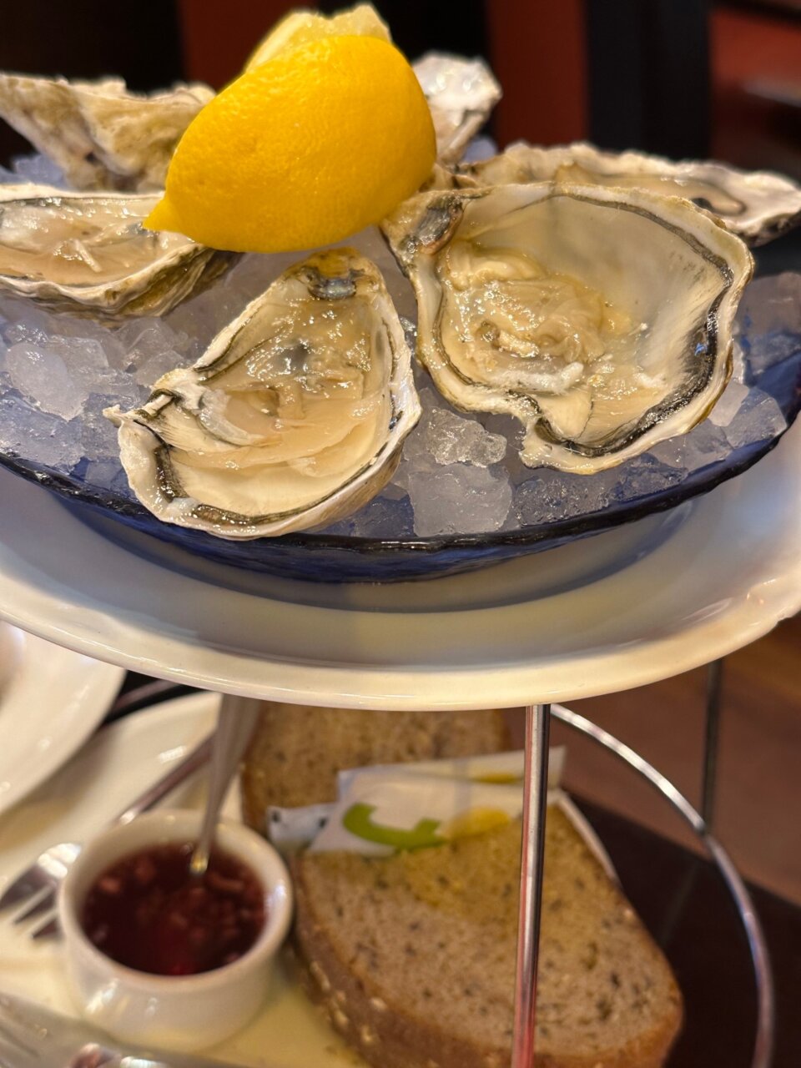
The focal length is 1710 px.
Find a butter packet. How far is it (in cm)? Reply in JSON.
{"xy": [409, 805], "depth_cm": 51.1}
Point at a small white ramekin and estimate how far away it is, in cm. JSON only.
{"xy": [158, 994], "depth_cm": 46.6}
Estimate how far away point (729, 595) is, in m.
0.39
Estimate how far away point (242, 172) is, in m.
0.38
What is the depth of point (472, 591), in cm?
40.2
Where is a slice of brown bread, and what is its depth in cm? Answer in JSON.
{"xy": [350, 743], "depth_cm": 57.0}
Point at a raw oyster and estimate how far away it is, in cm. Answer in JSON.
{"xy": [572, 311], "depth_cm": 40.3}
